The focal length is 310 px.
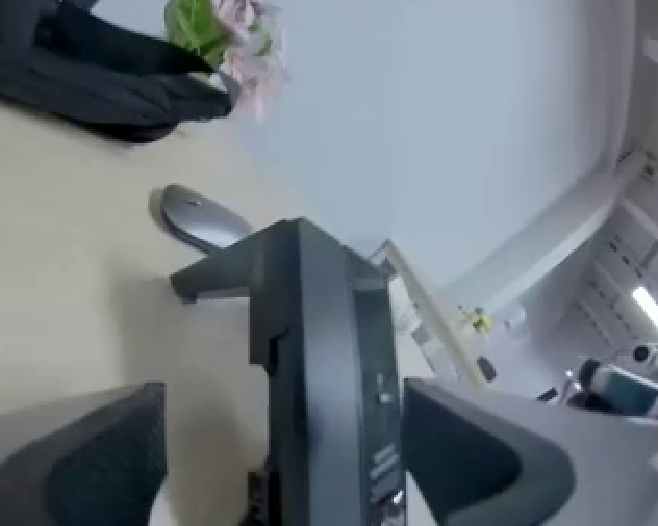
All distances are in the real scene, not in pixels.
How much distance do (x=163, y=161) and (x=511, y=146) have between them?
1814 millimetres

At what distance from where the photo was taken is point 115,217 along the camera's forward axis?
0.156m

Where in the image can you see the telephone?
(321,458)

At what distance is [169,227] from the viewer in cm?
19.5

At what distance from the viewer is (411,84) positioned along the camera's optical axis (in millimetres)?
1064

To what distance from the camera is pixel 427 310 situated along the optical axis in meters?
1.468

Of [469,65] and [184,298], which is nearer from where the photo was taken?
[184,298]

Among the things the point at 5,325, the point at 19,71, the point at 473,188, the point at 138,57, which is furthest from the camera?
the point at 473,188

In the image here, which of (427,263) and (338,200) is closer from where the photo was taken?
(338,200)

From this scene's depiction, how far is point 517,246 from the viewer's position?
7.765ft

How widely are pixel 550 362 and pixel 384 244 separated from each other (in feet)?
16.333

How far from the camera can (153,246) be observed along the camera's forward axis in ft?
0.566

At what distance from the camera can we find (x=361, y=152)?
1217 mm

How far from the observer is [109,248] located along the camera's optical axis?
0.141m

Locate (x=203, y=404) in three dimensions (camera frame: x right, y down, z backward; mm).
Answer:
(-59, 71, -140)

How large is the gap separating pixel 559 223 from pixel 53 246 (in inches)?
114.26

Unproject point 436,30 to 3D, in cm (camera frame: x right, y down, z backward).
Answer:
(40.1, -79.3, -92.5)

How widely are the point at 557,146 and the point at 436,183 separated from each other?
0.959 metres
